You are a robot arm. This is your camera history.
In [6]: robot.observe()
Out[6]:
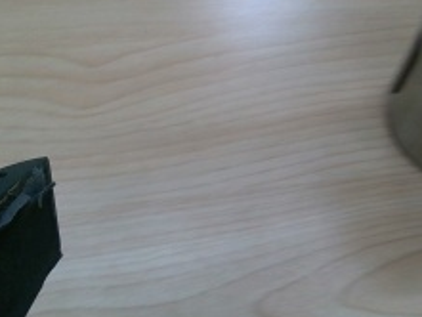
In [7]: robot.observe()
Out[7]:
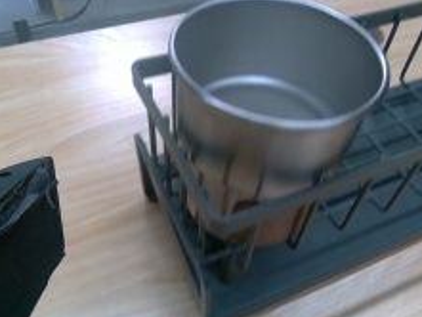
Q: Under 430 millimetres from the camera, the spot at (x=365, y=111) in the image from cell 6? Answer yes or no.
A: yes
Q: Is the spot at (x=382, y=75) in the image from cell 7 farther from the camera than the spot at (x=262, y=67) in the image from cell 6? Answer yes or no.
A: no
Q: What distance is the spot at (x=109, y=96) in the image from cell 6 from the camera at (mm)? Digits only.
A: 185
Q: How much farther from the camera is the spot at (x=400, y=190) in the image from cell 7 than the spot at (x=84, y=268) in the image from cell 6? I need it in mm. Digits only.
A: 56
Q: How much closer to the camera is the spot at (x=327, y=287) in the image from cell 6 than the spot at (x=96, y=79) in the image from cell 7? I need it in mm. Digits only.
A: 194
